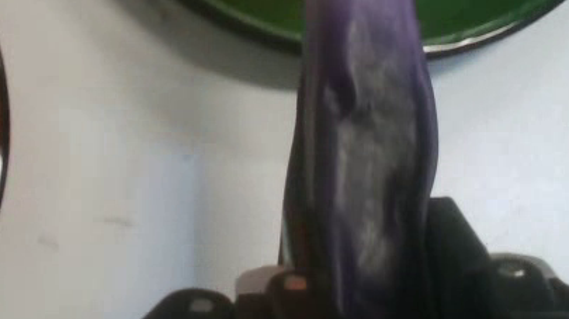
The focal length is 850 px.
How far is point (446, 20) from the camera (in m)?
0.320
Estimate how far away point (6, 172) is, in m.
0.278
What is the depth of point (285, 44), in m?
0.305
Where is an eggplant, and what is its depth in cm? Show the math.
Position in the image: (364, 145)
Opposite edges: (298, 114), (434, 103)
Size in the image = √((434 - 298)² + (114 - 103)²) = 136 px
Physical size ≈ 2.7 cm
Depth = focal length · physical size / size in the image = 850 · 2.7 / 136 = 16.9 cm
